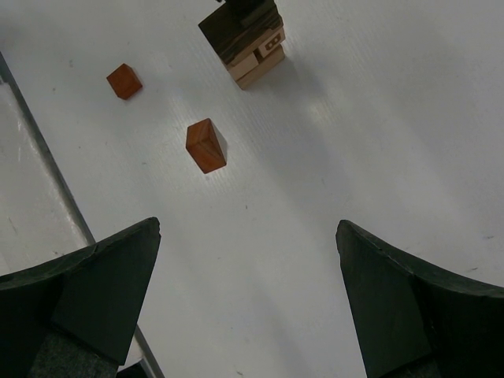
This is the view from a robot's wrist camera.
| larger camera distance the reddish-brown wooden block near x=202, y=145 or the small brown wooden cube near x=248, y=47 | The reddish-brown wooden block. |
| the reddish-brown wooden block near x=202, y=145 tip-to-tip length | 5.7 cm. |
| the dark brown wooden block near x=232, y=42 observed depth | 24.9 cm. |
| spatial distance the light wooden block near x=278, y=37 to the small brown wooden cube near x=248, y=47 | 4.1 cm. |
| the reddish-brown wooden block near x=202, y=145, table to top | 2.9 cm. |
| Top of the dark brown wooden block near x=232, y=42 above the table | 10.5 cm. |
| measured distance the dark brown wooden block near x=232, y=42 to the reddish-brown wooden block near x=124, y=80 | 18.0 cm. |
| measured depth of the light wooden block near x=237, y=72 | 30.3 cm. |
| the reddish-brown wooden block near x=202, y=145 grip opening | 3.3 cm. |
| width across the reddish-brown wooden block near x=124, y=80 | 3.1 cm. |
